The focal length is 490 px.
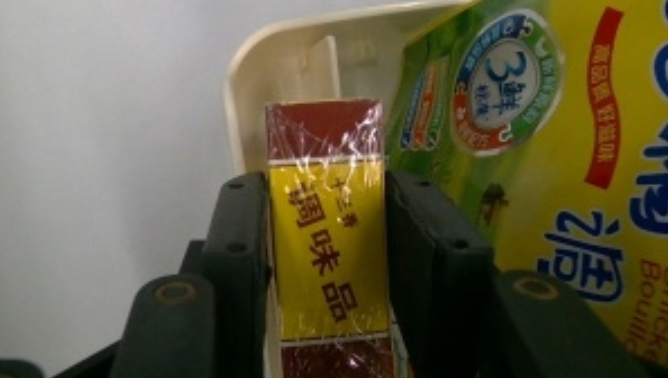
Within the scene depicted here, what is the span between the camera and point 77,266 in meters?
0.21

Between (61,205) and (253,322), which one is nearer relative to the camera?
(253,322)

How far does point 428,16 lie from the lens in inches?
7.14

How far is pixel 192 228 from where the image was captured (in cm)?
21.7

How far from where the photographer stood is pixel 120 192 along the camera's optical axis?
0.21 m

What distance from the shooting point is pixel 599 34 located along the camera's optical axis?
4.58 inches

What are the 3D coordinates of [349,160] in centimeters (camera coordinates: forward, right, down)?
(9.4, 0.3, -0.5)

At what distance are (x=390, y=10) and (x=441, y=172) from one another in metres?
0.06

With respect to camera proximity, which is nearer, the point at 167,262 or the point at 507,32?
the point at 507,32

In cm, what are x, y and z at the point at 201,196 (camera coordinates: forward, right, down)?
(21.6, -6.0, 0.4)

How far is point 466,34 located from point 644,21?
62 mm

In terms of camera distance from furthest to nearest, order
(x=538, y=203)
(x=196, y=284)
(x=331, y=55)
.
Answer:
(x=331, y=55), (x=538, y=203), (x=196, y=284)

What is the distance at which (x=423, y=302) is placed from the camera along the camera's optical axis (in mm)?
79

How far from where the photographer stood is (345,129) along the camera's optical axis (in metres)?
0.09

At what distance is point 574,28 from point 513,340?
0.293 ft

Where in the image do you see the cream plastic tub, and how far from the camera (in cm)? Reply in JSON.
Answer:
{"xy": [280, 48], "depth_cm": 17.3}

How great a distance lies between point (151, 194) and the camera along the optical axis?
0.21 metres

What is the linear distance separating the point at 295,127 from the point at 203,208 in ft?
0.45
